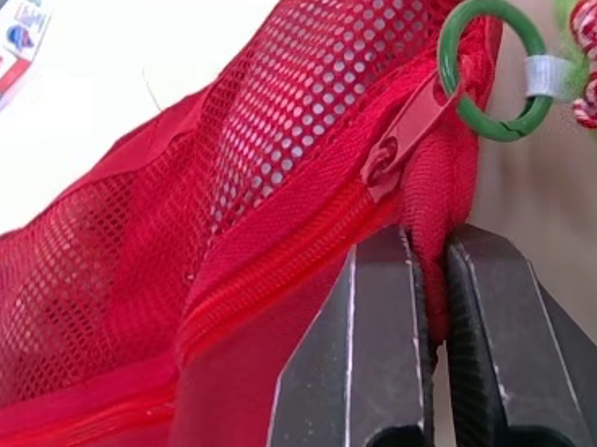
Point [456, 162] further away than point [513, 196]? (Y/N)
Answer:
N
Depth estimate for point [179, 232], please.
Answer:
It's roughly 18.7cm from the lens.
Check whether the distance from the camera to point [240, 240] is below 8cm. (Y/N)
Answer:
N
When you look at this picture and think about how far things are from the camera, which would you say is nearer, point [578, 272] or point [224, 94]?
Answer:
That's point [578, 272].
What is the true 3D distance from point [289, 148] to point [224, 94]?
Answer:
Looks like 3.7cm.
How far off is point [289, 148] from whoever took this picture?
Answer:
13.9cm or so.
